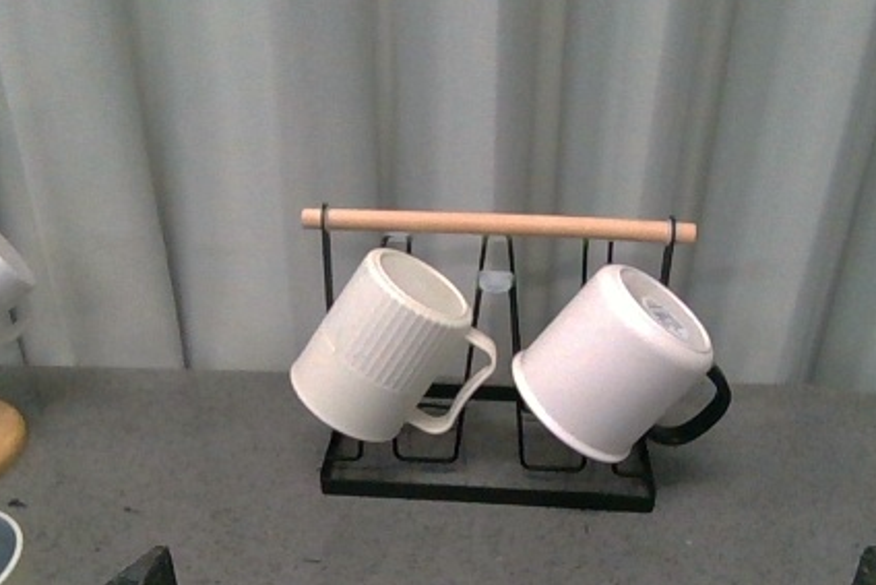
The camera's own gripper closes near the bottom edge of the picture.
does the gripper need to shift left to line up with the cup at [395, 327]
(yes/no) yes
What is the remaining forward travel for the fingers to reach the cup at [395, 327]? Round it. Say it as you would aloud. thirty-six centimetres
